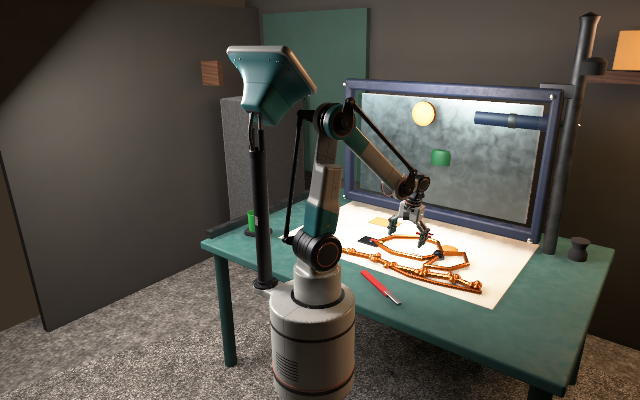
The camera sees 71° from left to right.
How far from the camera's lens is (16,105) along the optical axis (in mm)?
2477

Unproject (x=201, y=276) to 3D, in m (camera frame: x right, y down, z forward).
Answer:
(-0.936, 0.604, 3.527)

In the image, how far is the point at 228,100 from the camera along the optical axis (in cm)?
324.6

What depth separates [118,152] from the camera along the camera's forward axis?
117.93 inches

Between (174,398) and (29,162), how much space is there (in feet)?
5.174

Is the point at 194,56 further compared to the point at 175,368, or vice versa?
the point at 194,56

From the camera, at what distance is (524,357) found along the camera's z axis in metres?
1.432

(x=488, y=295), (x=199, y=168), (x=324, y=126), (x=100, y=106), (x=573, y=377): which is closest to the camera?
(x=324, y=126)

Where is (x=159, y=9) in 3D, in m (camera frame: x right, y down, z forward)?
(-1.087, -1.290, 3.023)

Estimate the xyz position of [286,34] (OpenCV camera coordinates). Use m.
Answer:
(-0.265, -1.311, 3.536)

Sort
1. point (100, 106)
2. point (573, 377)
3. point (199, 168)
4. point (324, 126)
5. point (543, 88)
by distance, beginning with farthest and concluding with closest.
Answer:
point (199, 168)
point (100, 106)
point (573, 377)
point (543, 88)
point (324, 126)

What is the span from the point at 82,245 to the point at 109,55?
1238mm

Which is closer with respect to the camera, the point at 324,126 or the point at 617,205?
the point at 324,126

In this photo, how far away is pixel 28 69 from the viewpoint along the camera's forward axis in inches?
97.97

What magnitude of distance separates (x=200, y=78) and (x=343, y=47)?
43.46 inches

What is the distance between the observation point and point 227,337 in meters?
2.469

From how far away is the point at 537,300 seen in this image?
68.53 inches

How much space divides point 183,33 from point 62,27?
2.713 feet

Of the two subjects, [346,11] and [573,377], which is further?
[346,11]

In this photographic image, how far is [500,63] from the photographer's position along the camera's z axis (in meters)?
2.666

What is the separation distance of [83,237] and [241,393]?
1.488 metres

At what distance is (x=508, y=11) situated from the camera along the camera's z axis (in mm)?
2563

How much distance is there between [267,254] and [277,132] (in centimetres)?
194.0
